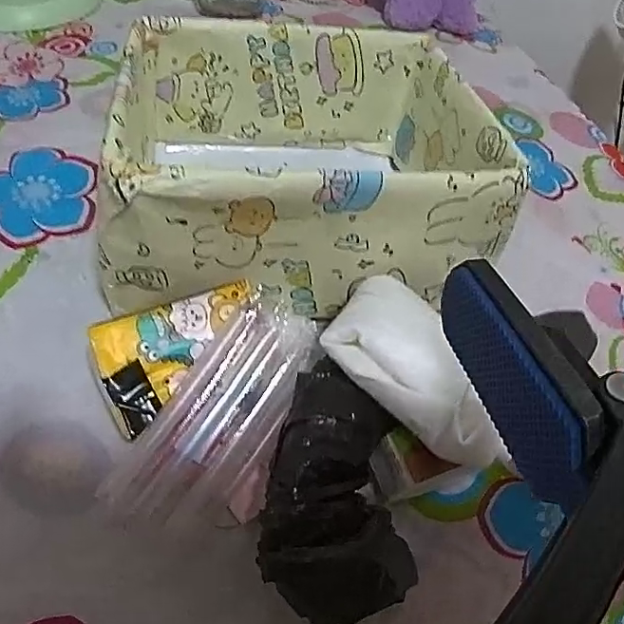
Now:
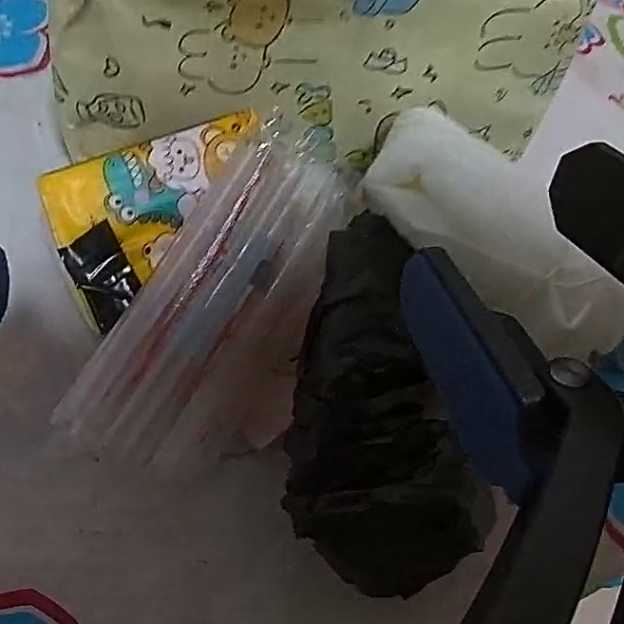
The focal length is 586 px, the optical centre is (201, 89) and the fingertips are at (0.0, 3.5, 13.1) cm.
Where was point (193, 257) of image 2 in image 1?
[197, 389]
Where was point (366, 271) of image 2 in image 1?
[321, 400]
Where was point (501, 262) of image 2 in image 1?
[418, 396]
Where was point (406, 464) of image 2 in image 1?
[343, 533]
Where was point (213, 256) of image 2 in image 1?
[212, 389]
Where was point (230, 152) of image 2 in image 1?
[229, 313]
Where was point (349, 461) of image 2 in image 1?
[303, 529]
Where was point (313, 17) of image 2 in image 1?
[293, 215]
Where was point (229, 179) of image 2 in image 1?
[226, 335]
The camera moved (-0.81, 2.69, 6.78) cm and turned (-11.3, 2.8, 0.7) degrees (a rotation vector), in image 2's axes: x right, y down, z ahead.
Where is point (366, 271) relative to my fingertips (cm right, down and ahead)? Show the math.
Same point in image 1: (321, 400)
Lens distortion: too large to triangulate
Depth by eye ≈ 14.5 cm
Right of the camera ≈ 4.3 cm
Down from the camera ≈ 4.8 cm
From the fingertips = (right, down, depth) - fingertips = (4.3, 4.8, 14.5) - (0.0, 3.5, 13.1) = (4.3, 1.3, 1.4) cm
Between the fingers? maybe
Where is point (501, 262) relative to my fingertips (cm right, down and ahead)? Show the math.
Same point in image 1: (418, 396)
Lens distortion: noticeable, but triangulation still works here
Corrected for the turn = (418, 396) rotated by (11.3, -2.8, -0.7) degrees = (374, 255)
Disparity in x = 374 - 501 = -127 px
Pixels from centre = 374 - 201 = 173 px
Depth = (focal length × move right - pixels from centre × move ahead) / disparity = (586 × (-0.81) - 173 × 6.78) / (-127) = (-474.66 - 1172.94) / (-127) = -1647.6 / (-127) = 13.0 cm
Right of the camera ≈ 7.6 cm
Down from the camera ≈ 4.4 cm
From the fingertips = (right, down, depth) - fingertips = (7.6, 4.4, 13.0) - (0.0, 3.5, 13.1) = (7.6, 0.9, -0.1) cm
Between the fingers? no
